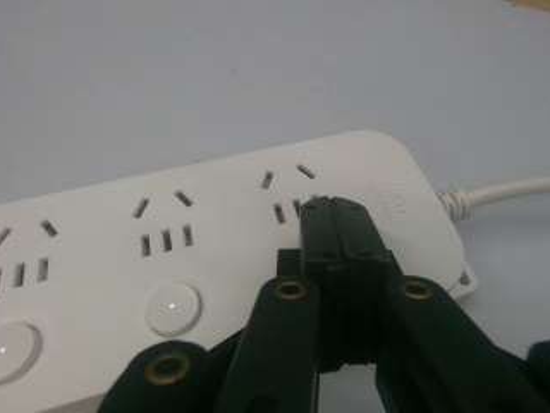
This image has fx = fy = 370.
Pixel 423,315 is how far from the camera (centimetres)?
It's about 6.3 centimetres away.

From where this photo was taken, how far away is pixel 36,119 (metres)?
The depth is 0.192 metres.

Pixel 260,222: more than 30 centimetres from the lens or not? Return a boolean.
False

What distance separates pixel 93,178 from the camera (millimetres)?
That's 170 millimetres.

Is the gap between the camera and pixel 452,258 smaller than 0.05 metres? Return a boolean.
False

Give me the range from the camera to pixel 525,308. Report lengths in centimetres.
It's 13.4 centimetres away.

